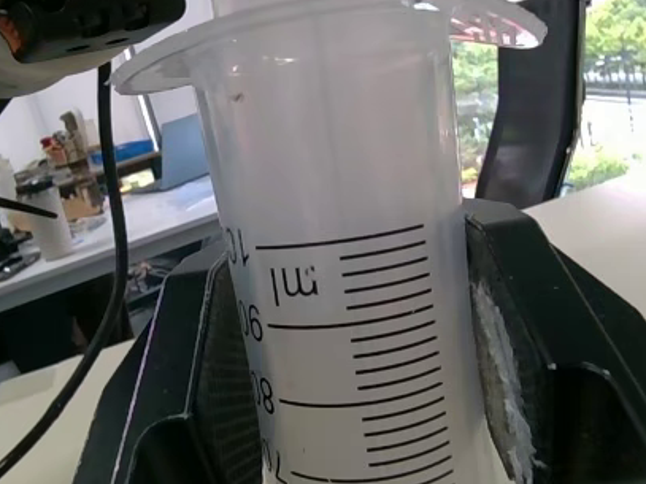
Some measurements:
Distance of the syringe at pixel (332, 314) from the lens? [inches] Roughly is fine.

3 inches

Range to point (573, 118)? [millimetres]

930 millimetres

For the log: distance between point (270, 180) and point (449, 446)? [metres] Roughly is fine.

0.04 metres

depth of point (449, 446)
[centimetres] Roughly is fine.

8 centimetres

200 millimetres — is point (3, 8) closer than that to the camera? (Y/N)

Y

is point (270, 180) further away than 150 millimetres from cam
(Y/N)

N

